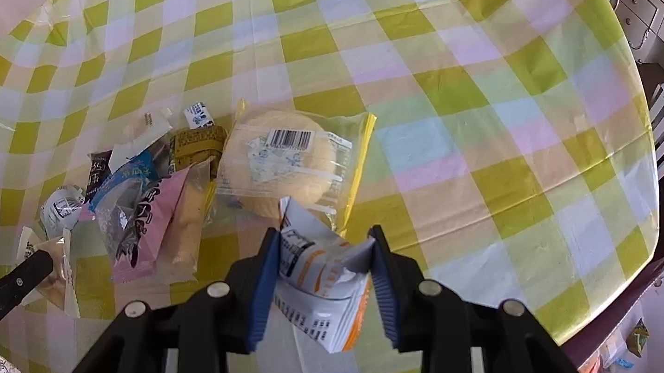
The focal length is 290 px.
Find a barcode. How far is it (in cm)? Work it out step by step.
Pixel: (281, 139)
Endpoints: (267, 138), (311, 141)
Span in pixels = √((311 - 267)² + (141 - 138)²) = 44 px
Real span ≈ 2.7 cm
Depth = focal length × real span / span in pixels = 290 × 2.7 / 44 = 17.8 cm
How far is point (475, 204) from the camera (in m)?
0.177
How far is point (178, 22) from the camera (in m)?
0.340
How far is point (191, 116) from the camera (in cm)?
22.7
